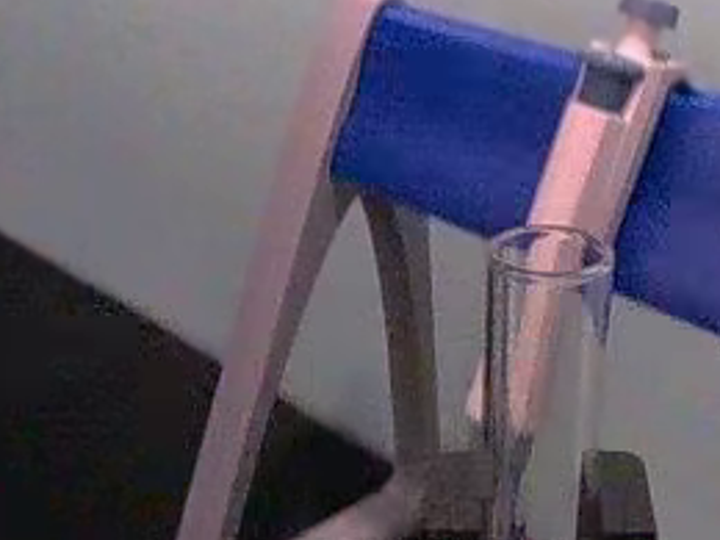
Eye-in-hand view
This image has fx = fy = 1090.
estimated 3D distance, the point at (175, 447) to the point at (148, 483): 3.3 cm
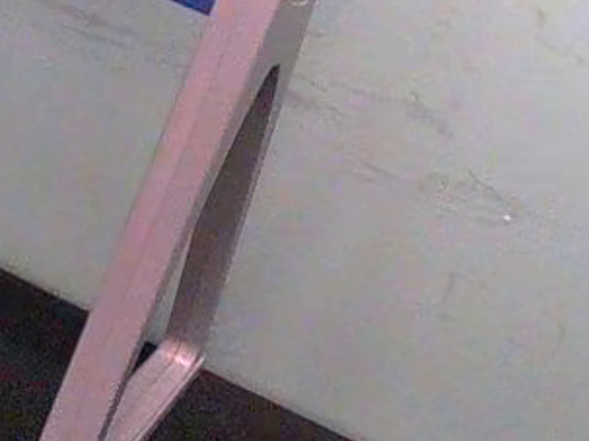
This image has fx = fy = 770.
estimated 3D distance, the point at (243, 253) to the point at (325, 368): 8.0 cm
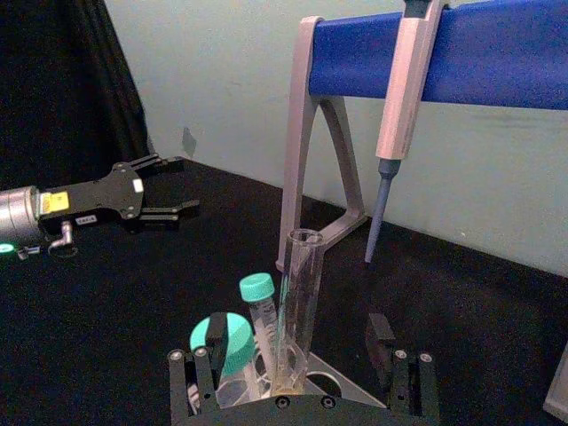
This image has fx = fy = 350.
estimated 3D distance, the point at (270, 125) to the point at (66, 264): 38.6 cm
